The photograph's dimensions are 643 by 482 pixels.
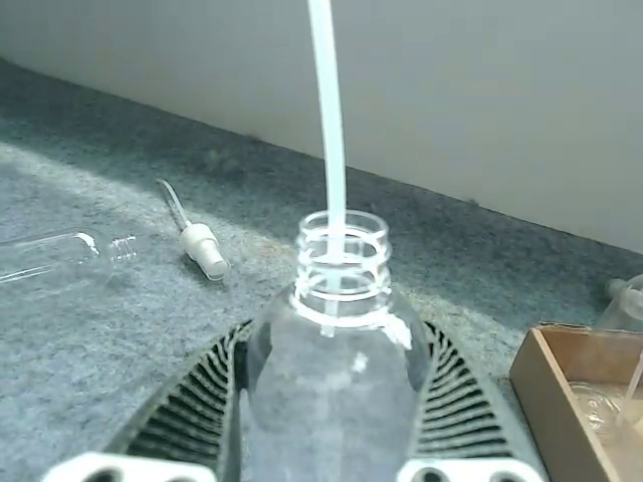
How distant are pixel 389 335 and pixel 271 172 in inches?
15.10

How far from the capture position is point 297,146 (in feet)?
1.67

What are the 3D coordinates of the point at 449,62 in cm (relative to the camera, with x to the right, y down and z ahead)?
(10.5, -16.2, 41.2)

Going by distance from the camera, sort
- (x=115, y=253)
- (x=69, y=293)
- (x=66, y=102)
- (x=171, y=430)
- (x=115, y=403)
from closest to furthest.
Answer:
(x=171, y=430) < (x=115, y=403) < (x=69, y=293) < (x=115, y=253) < (x=66, y=102)

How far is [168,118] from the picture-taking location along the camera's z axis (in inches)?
20.80

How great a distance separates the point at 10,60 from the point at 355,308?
714mm

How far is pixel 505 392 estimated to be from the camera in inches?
10.79

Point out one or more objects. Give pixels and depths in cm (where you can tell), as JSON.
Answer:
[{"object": "uncapped bottle", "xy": [60, 257], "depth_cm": 31.2}, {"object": "upright bottle", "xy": [338, 381], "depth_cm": 9.0}, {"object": "dip tube", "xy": [326, 131]}]

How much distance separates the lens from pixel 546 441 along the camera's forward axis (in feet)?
0.78

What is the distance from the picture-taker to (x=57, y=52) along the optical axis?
1.848 ft

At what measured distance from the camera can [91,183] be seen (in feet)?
1.29

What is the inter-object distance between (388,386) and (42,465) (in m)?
0.19

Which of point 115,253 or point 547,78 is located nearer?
point 115,253

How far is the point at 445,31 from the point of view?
1.314 feet

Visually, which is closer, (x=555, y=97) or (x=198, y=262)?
(x=198, y=262)

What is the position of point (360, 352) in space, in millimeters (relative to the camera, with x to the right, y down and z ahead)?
(5, 23, 92)

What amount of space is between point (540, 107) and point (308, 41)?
0.740ft

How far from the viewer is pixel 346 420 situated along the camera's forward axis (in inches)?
3.54
